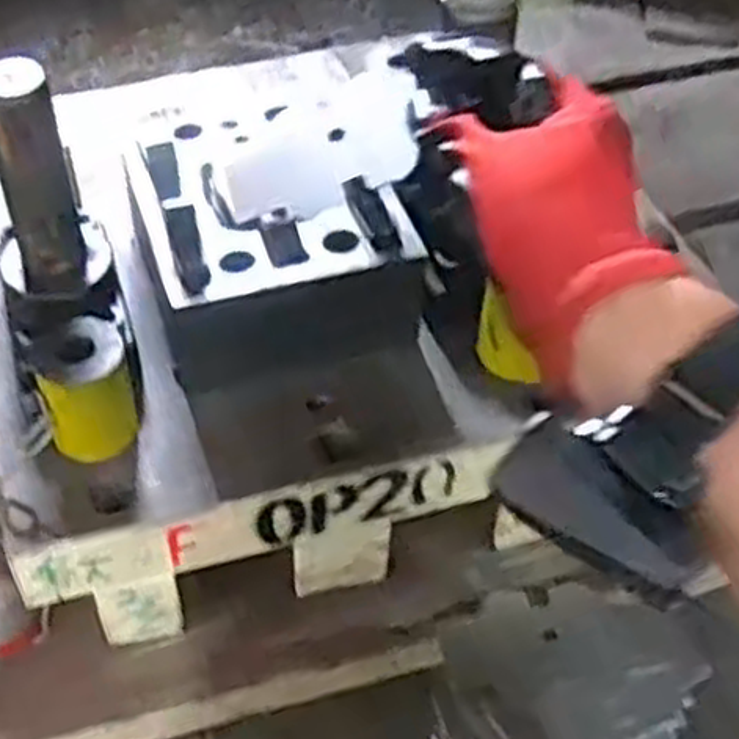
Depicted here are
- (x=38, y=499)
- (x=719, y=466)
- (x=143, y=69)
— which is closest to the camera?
(x=719, y=466)

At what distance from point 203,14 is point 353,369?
1.297m

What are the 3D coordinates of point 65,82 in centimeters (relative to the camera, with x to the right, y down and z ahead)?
(-41.6, -39.0, 146.4)

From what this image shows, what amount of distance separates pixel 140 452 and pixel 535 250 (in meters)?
0.213

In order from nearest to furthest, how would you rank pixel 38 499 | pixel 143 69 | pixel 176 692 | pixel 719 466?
pixel 719 466, pixel 38 499, pixel 176 692, pixel 143 69

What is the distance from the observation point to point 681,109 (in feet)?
3.187

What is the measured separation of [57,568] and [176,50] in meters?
1.203

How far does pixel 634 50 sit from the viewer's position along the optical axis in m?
1.032

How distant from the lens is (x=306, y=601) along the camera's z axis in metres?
0.555

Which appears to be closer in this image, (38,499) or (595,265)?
(595,265)

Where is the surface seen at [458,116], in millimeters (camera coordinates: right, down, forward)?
(35, -100, 440)

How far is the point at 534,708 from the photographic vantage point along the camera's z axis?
510 millimetres

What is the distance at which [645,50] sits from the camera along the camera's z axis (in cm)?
103.1

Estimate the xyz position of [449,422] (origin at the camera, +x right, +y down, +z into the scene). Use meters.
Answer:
(0.038, 0.026, 0.525)

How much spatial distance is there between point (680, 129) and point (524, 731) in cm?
63.0

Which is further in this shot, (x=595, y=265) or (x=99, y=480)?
(x=99, y=480)

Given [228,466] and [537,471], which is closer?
[537,471]

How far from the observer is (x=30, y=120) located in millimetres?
475

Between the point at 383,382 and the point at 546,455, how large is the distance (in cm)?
19.1

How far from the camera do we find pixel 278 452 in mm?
548

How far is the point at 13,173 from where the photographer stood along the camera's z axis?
48.5 centimetres

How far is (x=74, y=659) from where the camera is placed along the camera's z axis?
528mm

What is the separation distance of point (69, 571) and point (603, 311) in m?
0.264
